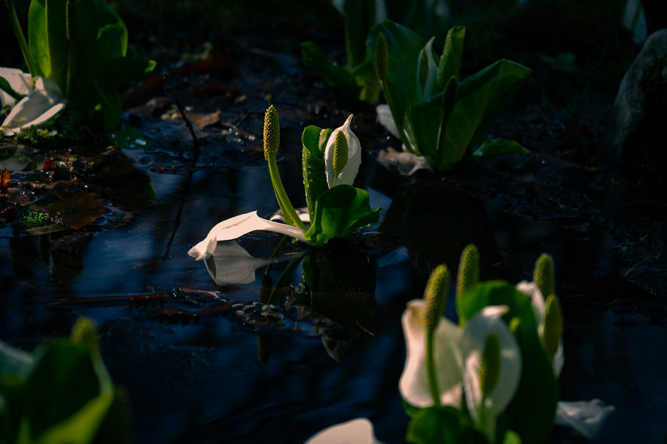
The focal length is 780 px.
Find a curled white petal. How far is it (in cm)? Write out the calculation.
Location: (238, 231)
Endpoints: (187, 252), (302, 230)
Apparent span = sqrt((302 - 187)^2 + (252 - 230)^2) = 117 px
True span: about 13.8 cm
Distance from the camera = focal length * true span / apparent span = 780 * 13.8 / 117 = 92.0 cm
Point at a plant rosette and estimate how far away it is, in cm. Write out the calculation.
Location: (319, 187)
Endpoints: (196, 259), (360, 158)
Apparent span = sqrt((360 - 196)^2 + (259 - 158)^2) = 193 px
True span: about 22.8 cm
Distance from the camera = focal length * true span / apparent span = 780 * 22.8 / 193 = 92.1 cm
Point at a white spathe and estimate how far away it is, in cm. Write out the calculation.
Location: (474, 363)
Endpoints: (489, 305), (489, 436)
Apparent span = 436 - 305 = 131 px
True span: about 10.1 cm
Distance from the camera = focal length * true span / apparent span = 780 * 10.1 / 131 = 60.1 cm
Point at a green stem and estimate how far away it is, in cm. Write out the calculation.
Location: (283, 192)
Endpoints: (269, 153), (303, 230)
Apparent span = sqrt((303 - 269)^2 + (230 - 153)^2) = 84 px
True span: about 10.2 cm
Distance from the camera = focal length * true span / apparent span = 780 * 10.2 / 84 = 94.7 cm
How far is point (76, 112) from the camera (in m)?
1.280
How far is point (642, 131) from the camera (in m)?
1.313
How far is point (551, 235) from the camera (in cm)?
104.8
